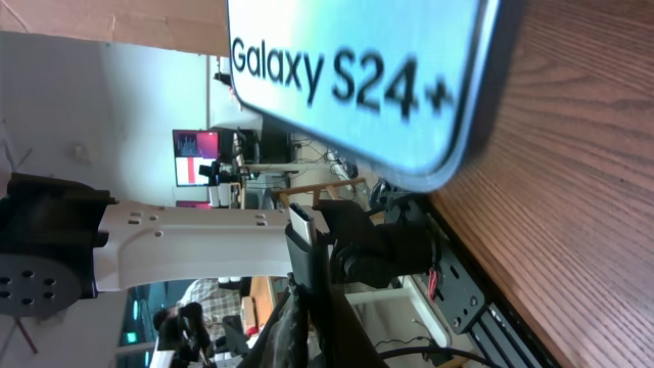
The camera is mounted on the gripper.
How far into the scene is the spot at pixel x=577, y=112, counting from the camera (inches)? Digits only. 10.3
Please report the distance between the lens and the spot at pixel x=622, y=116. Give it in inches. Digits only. 9.2
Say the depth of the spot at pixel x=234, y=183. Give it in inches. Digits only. 115.8
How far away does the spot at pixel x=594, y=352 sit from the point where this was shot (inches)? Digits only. 9.9
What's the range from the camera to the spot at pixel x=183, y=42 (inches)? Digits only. 28.2
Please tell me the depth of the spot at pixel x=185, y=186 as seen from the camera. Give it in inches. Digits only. 130.8
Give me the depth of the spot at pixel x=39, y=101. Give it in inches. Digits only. 121.9
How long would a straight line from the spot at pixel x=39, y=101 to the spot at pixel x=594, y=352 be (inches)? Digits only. 163.4
